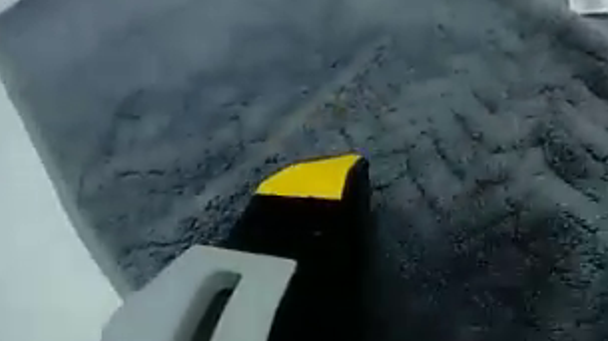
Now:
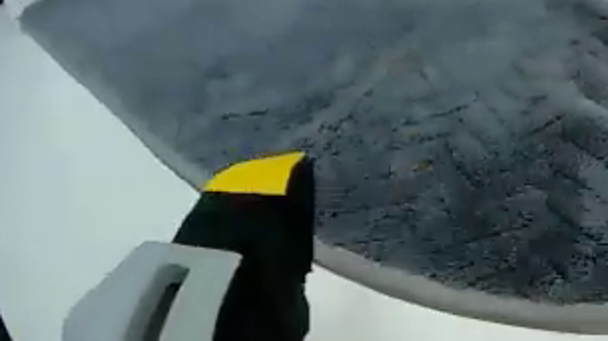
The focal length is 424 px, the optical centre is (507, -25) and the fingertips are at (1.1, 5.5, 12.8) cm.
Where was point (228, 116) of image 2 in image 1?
[131, 171]
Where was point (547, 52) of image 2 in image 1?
[520, 94]
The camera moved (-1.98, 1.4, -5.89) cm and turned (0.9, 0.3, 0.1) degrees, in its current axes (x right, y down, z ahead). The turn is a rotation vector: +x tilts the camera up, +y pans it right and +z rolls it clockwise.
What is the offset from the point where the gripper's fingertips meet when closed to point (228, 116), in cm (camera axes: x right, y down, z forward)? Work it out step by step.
Same point in image 1: (131, 171)
Lens distortion: too large to triangulate
Depth ~ 17.1 cm
Right of the camera ~ -14.1 cm
Down from the camera ~ 7.1 cm
From the fingertips = (right, down, depth) - fingertips = (-14.1, 7.1, 17.1) - (1.1, 5.5, 12.8) = (-15.2, 1.6, 4.3) cm
Between the fingers? no
